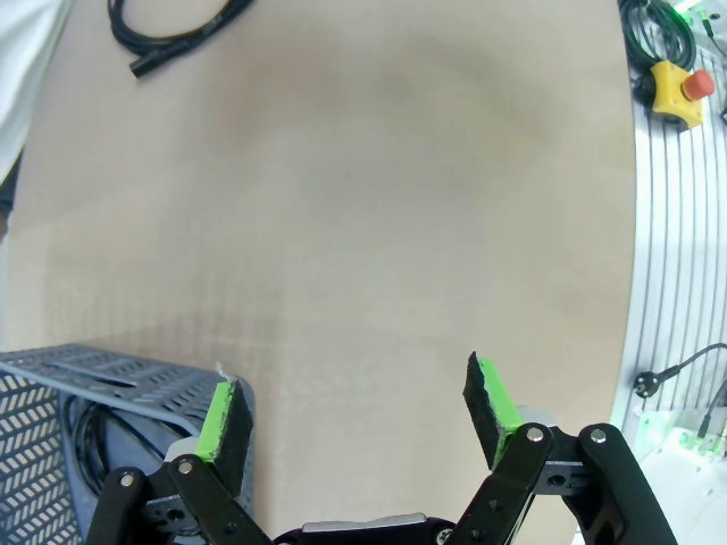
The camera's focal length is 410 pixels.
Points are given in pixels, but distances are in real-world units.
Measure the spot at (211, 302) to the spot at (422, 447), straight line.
Approximately 20.4 centimetres.
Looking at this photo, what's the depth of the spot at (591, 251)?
That's 31.0 centimetres.
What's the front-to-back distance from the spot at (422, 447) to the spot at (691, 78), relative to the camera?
Around 5.4 centimetres, I think.
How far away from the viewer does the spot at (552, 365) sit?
About 31.1 centimetres.
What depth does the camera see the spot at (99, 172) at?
I'd estimate 30.9 centimetres.
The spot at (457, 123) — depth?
The depth is 30.9 centimetres.
